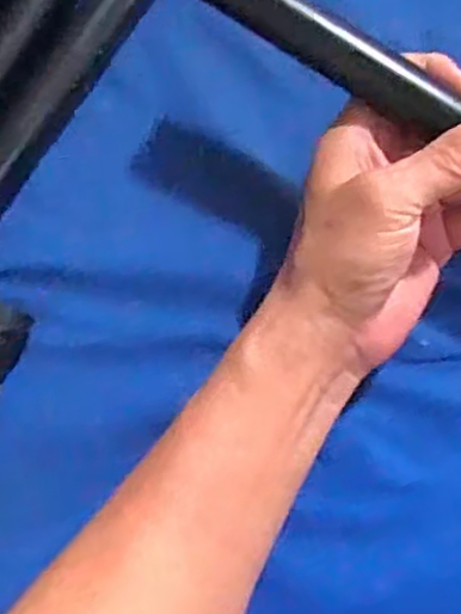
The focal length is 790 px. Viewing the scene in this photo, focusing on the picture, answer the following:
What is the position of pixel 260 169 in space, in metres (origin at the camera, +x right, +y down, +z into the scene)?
(0.015, -0.070, 0.393)

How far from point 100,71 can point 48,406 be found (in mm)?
168

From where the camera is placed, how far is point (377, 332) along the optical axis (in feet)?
1.090

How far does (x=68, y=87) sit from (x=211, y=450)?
19.7 centimetres

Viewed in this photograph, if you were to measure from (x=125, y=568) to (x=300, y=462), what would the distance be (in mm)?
83

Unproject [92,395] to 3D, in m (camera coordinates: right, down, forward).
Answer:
(-0.064, 0.041, 0.374)

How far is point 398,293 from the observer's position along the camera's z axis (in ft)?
1.103

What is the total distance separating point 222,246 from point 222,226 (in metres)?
0.011

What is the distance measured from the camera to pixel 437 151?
0.984 feet

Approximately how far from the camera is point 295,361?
12.75 inches

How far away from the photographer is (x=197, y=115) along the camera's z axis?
39.9cm

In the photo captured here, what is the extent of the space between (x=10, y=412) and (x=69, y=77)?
0.544 ft

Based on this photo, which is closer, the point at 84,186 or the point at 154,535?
the point at 154,535

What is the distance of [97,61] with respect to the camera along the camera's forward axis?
394 millimetres

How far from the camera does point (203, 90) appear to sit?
0.399 meters

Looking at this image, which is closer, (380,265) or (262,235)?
(380,265)

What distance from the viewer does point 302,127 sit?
39.2 cm

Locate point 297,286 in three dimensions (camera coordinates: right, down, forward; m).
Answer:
(0.028, -0.009, 0.320)

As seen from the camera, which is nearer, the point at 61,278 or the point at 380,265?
the point at 380,265

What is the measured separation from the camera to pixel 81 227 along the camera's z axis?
0.393 meters

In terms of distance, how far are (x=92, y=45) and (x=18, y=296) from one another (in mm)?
130
